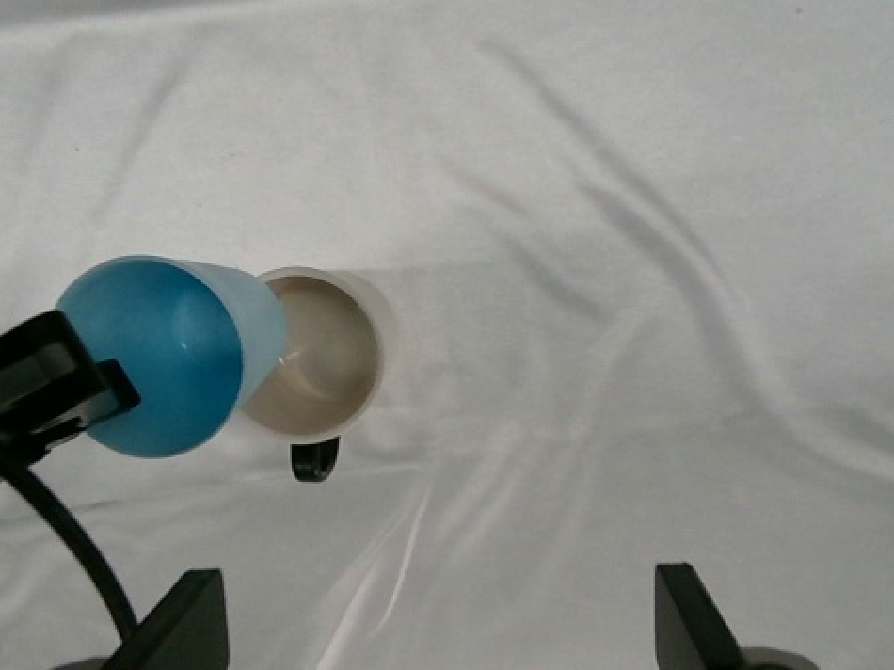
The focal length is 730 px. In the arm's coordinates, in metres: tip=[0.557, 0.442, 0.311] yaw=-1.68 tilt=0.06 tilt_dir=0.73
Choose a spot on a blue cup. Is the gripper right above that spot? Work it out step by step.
Blue cup: at (196, 332)
Where the gripper would land: (493, 368)
Offset right in the image: about -0.122 m
Offset up in the image: about 0.041 m
Image right, in the arm's axes = (cos(yaw), sin(yaw)) = (cos(-1.68), sin(-1.68)) = (-0.109, -0.994)
Image up, in the arm's axes = (-sin(yaw), cos(yaw)) = (0.994, -0.109)
Move = offset right * image right + offset up * image up = -0.122 * (-0.109, -0.994) + 0.041 * (0.994, -0.109) = (0.054, 0.117) m
Goal = tip + move = (0.557, 0.442) + (0.054, 0.117) = (0.611, 0.559) m
Distance to move = sqrt(0.054^2 + 0.117^2) = 0.129 m
Lined up (within 0.02 m)? 0.129 >= 0.02, so no
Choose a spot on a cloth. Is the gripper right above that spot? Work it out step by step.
Cloth: at (682, 166)
Where the gripper would land: (493, 368)
Offset right in the image: about 0.121 m
Offset up in the image: about 0.128 m
Image right, in the arm's axes = (cos(yaw), sin(yaw)) = (cos(-1.68), sin(-1.68)) = (-0.109, -0.994)
Image up, in the arm's axes = (-sin(yaw), cos(yaw)) = (0.994, -0.109)
Move = offset right * image right + offset up * image up = 0.121 * (-0.109, -0.994) + 0.128 * (0.994, -0.109) = (0.114, -0.134) m
Goal = tip + move = (0.557, 0.442) + (0.114, -0.134) = (0.671, 0.308) m
Distance to move = sqrt(0.114^2 + (-0.134)^2) = 0.176 m
Lined up (within 0.02 m)? 0.176 >= 0.02, so no
